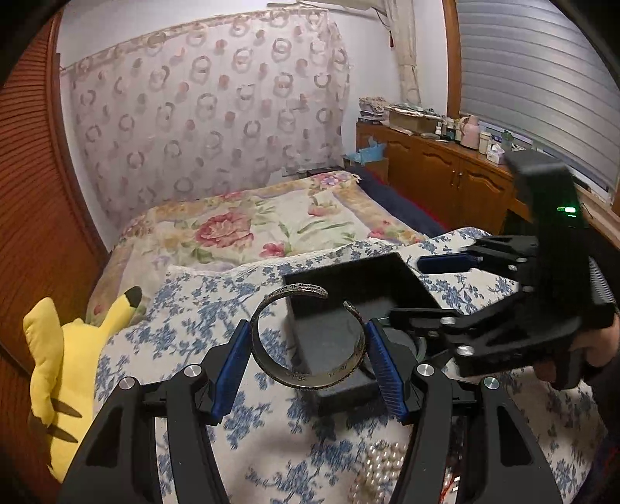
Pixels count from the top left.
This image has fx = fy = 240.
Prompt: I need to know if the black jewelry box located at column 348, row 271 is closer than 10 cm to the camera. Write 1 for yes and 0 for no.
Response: 0

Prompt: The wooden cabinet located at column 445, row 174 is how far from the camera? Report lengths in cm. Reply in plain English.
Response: About 129.4 cm.

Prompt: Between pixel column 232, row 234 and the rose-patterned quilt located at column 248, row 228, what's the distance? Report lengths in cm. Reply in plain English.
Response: 7.2 cm

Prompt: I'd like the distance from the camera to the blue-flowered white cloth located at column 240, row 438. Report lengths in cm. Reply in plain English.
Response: I'd say 15.9 cm.

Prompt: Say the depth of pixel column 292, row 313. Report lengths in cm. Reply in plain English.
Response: Looks like 20.6 cm.

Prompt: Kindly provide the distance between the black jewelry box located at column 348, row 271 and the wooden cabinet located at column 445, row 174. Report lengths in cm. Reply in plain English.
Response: approx 147.1 cm

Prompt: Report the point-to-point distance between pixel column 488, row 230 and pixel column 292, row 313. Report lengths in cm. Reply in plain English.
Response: Approximately 143.7 cm.

